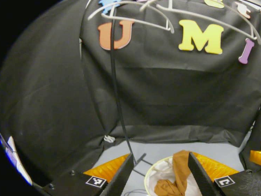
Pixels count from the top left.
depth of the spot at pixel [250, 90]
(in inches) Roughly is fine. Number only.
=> 20
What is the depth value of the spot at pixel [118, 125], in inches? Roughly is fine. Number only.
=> 45
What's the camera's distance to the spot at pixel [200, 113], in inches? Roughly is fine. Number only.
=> 31
